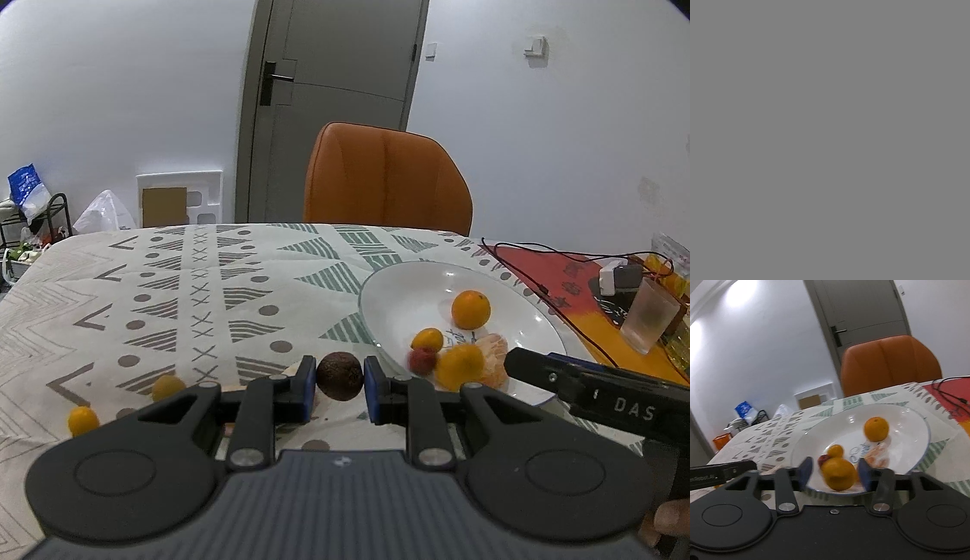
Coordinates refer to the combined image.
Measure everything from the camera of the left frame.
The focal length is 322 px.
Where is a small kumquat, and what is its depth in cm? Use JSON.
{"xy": [427, 339], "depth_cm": 25.8}
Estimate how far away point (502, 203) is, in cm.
106.0
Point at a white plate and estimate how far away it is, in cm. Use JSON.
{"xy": [401, 284], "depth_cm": 32.4}
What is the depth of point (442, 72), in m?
1.252
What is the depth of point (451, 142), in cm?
130.1
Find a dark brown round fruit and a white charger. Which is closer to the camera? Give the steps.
Dark brown round fruit: at (340, 376), depth ~ 13.0 cm
White charger: at (614, 278), depth ~ 46.4 cm
Comparison: 13.0 < 46.4
Closer to the camera: dark brown round fruit
